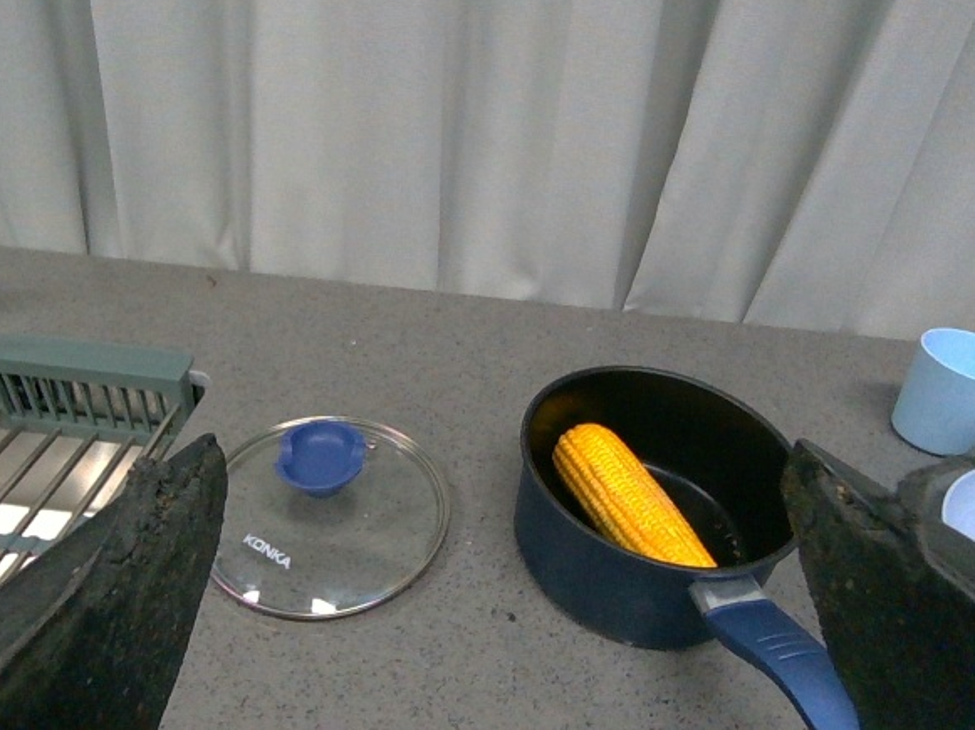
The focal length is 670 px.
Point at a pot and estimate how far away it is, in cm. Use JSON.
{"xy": [709, 448], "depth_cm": 46.5}
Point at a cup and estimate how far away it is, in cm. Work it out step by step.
Pixel: (935, 403)
Endpoints: (933, 329), (933, 453)
Span in the image = 453 − 329 = 124 px
Real span ≈ 10.3 cm
Distance from the camera = focal length × real span / span in the image = 670 × 10.3 / 124 = 55.7 cm
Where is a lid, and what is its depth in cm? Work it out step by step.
Pixel: (334, 524)
Endpoints: (320, 618), (347, 419)
Span in the image = √((347 − 320)² + (618 − 419)²) = 201 px
Real span ≈ 12.5 cm
Distance from the camera = focal length × real span / span in the image = 670 × 12.5 / 201 = 41.7 cm
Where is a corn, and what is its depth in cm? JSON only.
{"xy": [618, 494], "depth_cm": 41.5}
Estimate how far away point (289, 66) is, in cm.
61.0
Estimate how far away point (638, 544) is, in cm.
38.8
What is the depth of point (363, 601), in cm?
40.2
